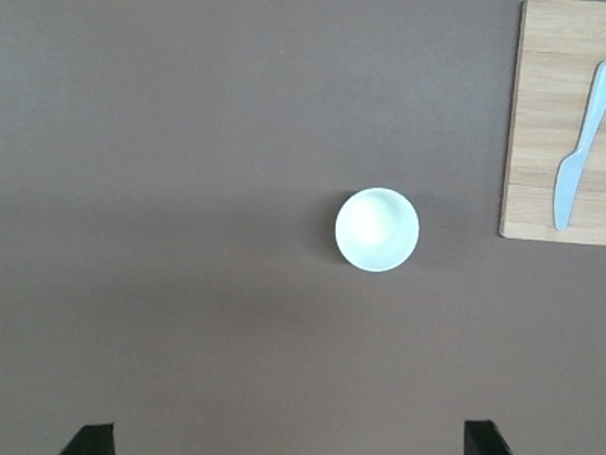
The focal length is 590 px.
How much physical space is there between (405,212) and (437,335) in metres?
0.15

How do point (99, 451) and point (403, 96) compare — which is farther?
point (403, 96)

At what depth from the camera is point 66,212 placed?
25.20 inches

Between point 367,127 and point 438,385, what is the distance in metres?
0.29

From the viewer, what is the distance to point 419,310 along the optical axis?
0.63m

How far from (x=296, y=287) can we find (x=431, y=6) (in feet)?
1.05

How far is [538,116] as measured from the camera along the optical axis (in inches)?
22.82

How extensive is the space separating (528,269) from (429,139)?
172 millimetres

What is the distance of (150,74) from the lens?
0.61 metres

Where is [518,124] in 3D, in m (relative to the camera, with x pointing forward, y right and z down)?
(0.582, 0.217, -0.104)

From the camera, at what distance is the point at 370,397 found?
64.3cm

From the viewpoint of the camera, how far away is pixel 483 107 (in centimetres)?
59.3

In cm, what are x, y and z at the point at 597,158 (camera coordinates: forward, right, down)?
(58.1, 29.8, -7.0)

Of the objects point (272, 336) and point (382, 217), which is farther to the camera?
point (272, 336)

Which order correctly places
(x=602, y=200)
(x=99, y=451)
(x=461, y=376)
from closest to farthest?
1. (x=99, y=451)
2. (x=602, y=200)
3. (x=461, y=376)

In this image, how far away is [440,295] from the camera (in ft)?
2.04

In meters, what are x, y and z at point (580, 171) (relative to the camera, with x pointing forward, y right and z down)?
(0.583, 0.281, -0.056)

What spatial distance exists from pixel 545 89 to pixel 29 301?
0.59 metres

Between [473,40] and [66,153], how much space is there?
438mm

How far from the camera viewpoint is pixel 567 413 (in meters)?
0.63

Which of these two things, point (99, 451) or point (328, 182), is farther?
point (328, 182)

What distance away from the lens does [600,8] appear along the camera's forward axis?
0.56m

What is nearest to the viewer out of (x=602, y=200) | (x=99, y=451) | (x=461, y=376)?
(x=99, y=451)
